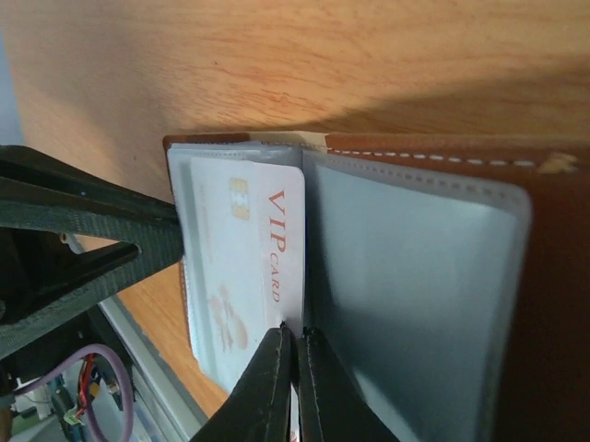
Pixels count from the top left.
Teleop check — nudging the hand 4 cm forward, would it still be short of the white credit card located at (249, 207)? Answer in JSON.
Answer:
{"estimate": false}
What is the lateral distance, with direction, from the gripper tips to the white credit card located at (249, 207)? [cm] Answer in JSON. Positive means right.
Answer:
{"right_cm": -1.2}
